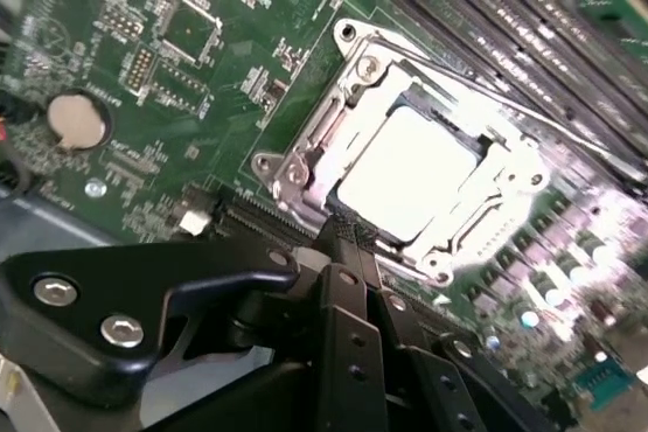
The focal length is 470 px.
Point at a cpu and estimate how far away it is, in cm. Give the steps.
Location: (409, 175)
Opposite edges: (372, 222), (443, 127)
Apparent span = √((443 − 372)² + (222 − 127)²) = 119 px
Actual span ≈ 4.4 cm
Distance = focal length × actual span ÷ apparent span = 470 × 4.4 ÷ 119 = 17.4 cm
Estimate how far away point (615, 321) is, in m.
0.22
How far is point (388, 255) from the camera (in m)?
0.20
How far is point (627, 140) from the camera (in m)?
0.17
